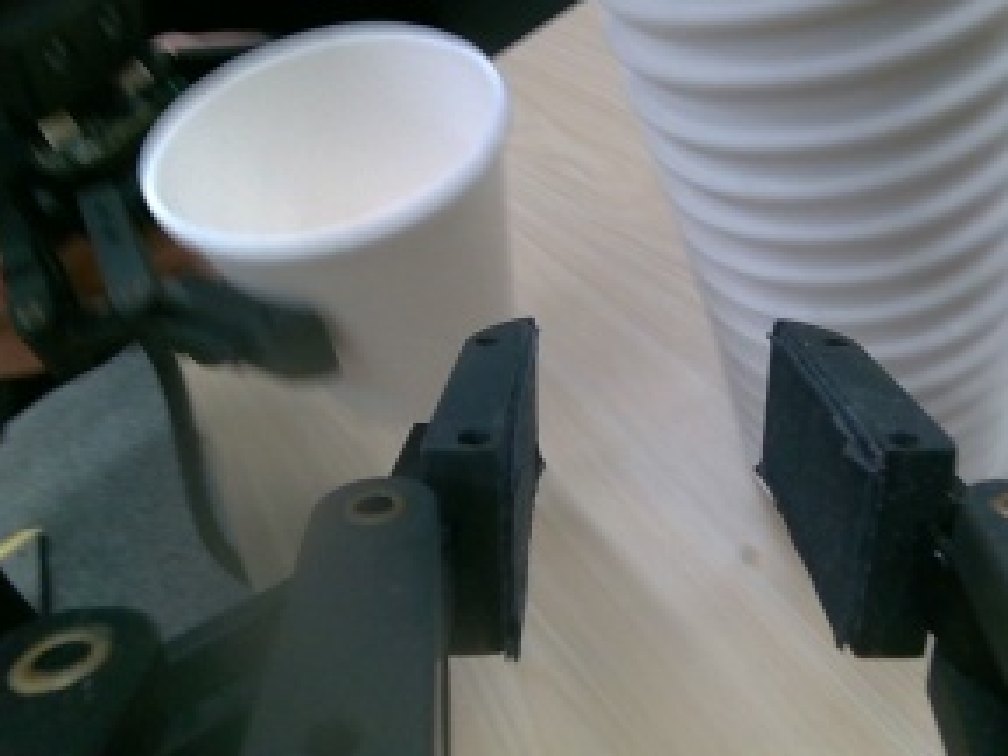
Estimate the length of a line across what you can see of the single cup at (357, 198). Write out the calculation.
True size ≈ 8.3 cm
Opposite edges: (265, 295), (490, 60)
Apparent size = sqrt((490 - 265)^2 + (295 - 60)^2) = 325 px
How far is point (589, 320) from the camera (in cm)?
34.4
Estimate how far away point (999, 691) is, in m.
0.06
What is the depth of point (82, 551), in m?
1.37
